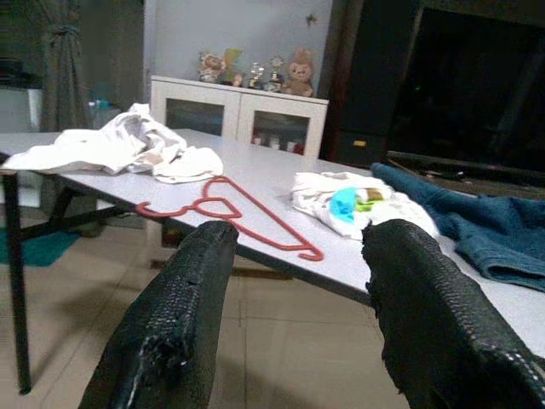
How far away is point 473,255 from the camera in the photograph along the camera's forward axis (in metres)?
0.462

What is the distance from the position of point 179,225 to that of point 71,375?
3.145 ft

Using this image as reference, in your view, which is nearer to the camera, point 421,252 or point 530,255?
point 421,252

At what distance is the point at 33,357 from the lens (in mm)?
1137

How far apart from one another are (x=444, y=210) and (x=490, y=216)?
0.068 m

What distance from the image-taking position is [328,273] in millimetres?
394

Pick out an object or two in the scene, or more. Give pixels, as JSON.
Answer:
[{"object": "hanger", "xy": [234, 213]}]

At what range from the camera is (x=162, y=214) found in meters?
0.481

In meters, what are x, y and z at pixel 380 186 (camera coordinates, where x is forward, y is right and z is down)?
(0.609, 0.192, -0.022)

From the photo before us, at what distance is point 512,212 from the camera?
559 mm

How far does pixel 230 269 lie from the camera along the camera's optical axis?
0.101 metres

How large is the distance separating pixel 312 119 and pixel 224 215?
114.3cm

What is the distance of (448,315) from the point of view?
0.062 metres

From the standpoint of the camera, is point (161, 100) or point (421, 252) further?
point (161, 100)

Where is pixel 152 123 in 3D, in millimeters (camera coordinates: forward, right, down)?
(699, -240, -151)

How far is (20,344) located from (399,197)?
106.2cm

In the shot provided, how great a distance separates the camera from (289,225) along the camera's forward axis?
0.520 metres

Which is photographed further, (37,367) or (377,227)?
(37,367)
